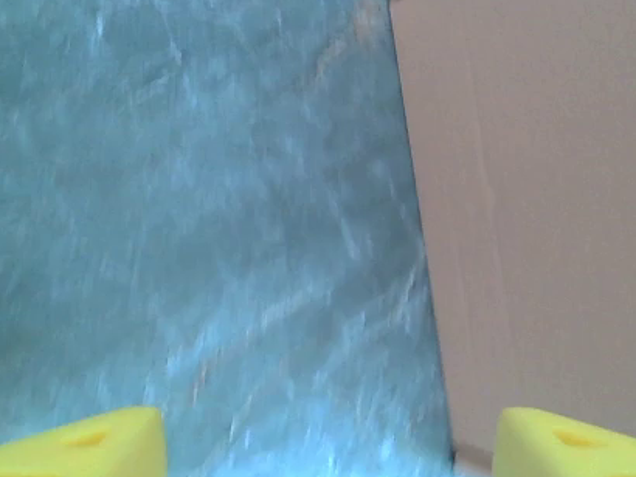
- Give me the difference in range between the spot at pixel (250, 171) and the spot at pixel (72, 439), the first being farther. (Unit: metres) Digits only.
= 0.084
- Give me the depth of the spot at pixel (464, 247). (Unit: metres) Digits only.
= 0.172
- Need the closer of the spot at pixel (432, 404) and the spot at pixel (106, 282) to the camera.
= spot at pixel (106, 282)
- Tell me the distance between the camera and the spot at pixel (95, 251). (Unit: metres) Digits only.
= 0.144
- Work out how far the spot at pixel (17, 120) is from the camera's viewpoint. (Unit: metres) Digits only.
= 0.137
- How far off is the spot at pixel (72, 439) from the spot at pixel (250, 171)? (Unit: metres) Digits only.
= 0.096
